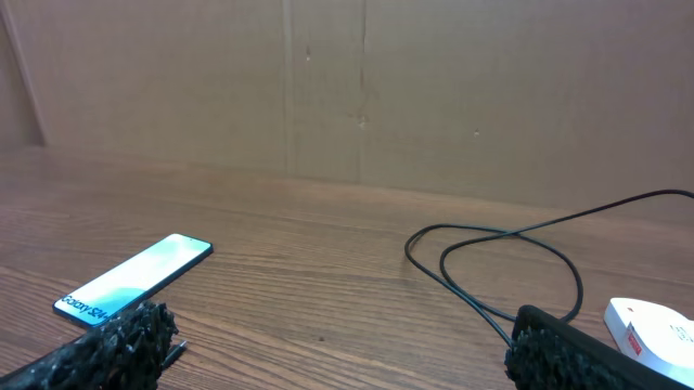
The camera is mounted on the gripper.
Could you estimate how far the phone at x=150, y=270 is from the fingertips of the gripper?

39.2 centimetres.

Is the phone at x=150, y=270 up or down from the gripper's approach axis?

Down.

